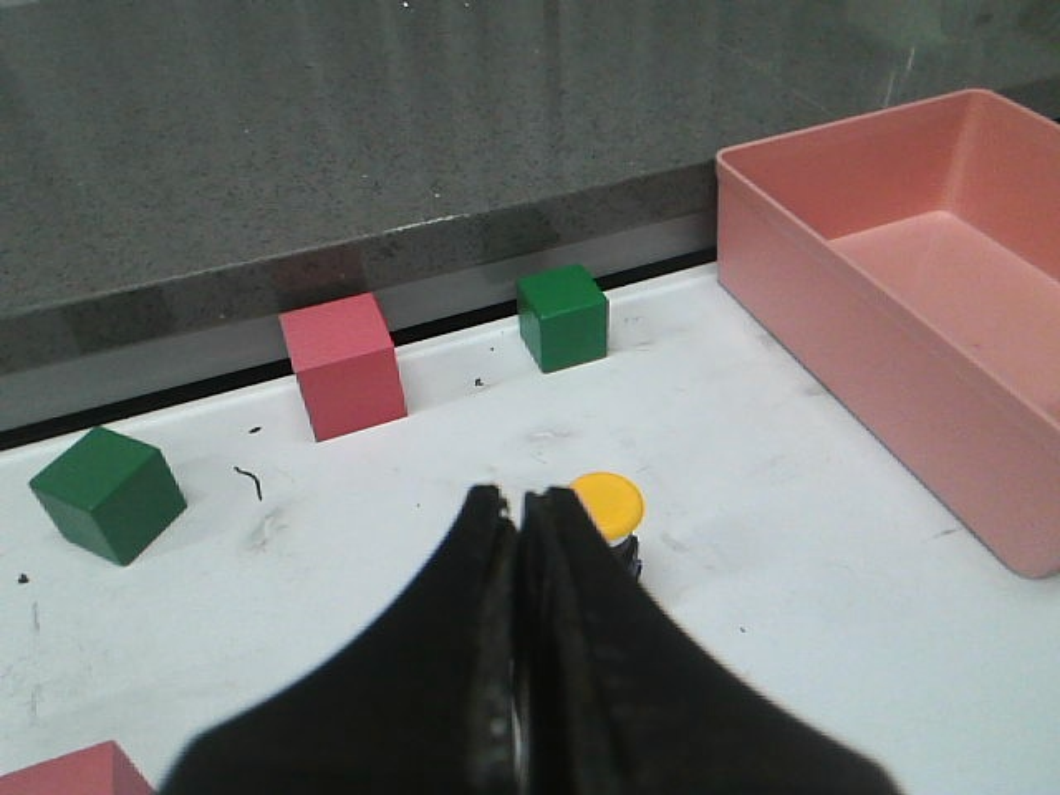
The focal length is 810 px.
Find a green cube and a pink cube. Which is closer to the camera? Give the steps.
Green cube: at (108, 492), depth: about 42.1 cm
Pink cube: at (340, 346), depth: about 48.4 cm
Depths: 42.1 < 48.4
Answer: green cube
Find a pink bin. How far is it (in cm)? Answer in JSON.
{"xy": [888, 239], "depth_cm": 64.7}
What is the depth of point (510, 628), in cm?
9.5
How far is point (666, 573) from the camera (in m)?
0.426
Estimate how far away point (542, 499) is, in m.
0.116
